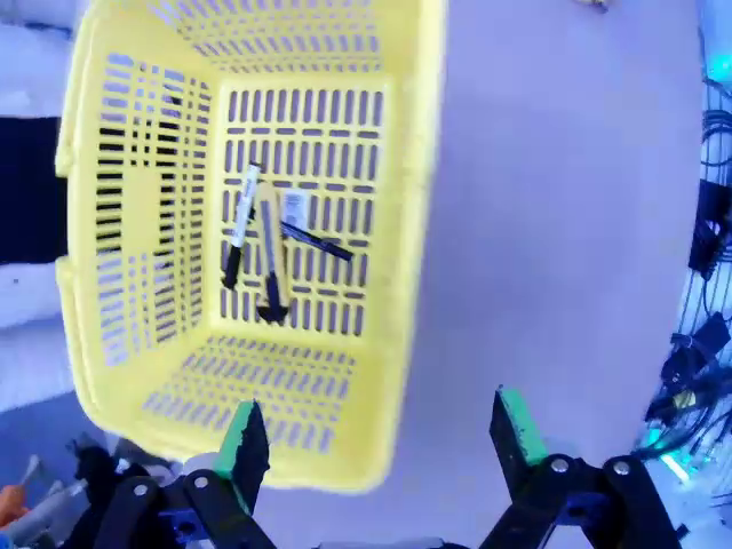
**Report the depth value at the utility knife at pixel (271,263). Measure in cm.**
40.9cm

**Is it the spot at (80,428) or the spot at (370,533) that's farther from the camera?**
the spot at (80,428)

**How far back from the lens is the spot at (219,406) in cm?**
31.9cm

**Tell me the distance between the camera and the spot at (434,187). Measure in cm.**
39.1cm

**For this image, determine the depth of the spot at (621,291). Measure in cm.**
38.6cm

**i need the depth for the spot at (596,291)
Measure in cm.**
39.0cm

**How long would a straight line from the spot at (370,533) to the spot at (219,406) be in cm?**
32.1cm

